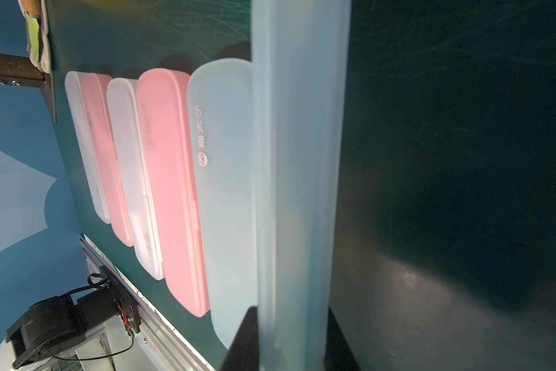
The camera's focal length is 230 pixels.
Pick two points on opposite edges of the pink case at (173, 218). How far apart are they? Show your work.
Physical size: about 21.3 cm
Endpoints: (161, 68), (181, 303)
Apparent size = sqrt((181 - 161)^2 + (303 - 68)^2) = 236 px
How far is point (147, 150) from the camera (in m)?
0.22
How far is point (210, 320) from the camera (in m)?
0.26
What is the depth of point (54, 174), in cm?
61.2
